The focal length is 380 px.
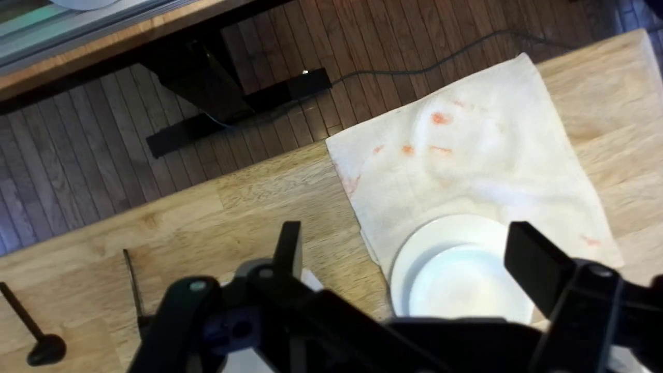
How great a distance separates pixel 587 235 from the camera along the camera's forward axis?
0.465 metres

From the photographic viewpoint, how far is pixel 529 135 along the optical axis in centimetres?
45.7

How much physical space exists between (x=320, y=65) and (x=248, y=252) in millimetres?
1069

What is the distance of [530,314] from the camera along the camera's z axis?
442 millimetres

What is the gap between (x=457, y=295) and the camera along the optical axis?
0.441 m

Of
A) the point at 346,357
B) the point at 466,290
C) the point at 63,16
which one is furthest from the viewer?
the point at 63,16

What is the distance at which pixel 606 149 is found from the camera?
463 millimetres

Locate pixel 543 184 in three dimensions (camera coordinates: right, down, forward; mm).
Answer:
(254, -6, 461)

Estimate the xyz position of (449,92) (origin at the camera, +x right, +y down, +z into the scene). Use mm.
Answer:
(137, -115, 453)

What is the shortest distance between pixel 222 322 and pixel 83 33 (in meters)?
0.526

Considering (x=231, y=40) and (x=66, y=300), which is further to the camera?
(x=231, y=40)

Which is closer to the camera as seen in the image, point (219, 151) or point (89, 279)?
point (89, 279)

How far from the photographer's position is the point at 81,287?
1.489ft

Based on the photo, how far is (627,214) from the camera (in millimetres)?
466

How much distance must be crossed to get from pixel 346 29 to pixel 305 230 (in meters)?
1.122

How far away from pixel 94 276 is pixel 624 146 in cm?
65.9

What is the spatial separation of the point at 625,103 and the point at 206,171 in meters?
1.239

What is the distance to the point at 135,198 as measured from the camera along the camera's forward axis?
1.388m

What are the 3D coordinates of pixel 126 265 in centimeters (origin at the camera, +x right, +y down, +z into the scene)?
(-24.8, 9.1, 45.4)

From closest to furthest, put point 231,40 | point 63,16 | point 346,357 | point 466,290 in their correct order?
point 346,357 < point 466,290 < point 63,16 < point 231,40

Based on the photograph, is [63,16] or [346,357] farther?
[63,16]

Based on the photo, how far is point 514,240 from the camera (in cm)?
15.3

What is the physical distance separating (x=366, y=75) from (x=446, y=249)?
1068 millimetres
